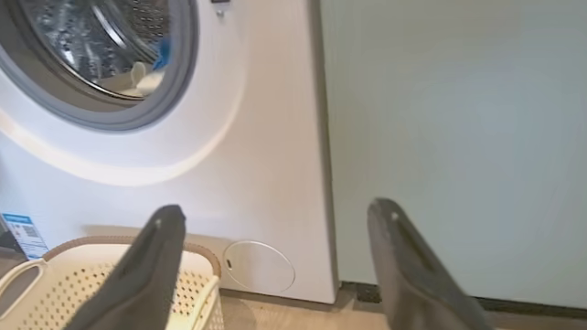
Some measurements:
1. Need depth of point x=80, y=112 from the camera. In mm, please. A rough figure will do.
roughly 614 mm
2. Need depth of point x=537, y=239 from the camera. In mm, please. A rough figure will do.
roughly 527 mm
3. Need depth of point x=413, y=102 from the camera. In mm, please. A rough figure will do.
roughly 469 mm
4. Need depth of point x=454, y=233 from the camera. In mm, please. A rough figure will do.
roughly 551 mm
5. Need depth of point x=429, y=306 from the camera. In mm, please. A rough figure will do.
roughly 80 mm
